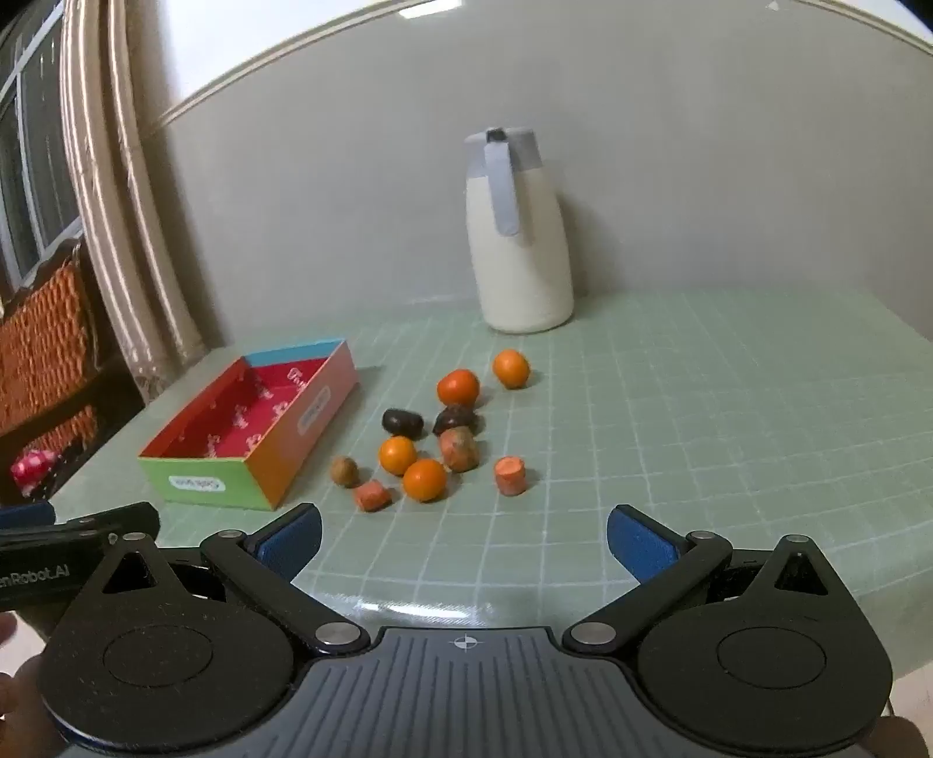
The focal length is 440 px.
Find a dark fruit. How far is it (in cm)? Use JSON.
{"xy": [400, 422], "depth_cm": 38.5}
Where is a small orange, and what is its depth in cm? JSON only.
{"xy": [425, 477], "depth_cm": 31.0}
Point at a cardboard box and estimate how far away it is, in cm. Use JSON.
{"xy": [205, 464], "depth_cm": 32.0}
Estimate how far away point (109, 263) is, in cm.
63.4
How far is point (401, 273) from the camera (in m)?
0.699
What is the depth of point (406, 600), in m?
0.239
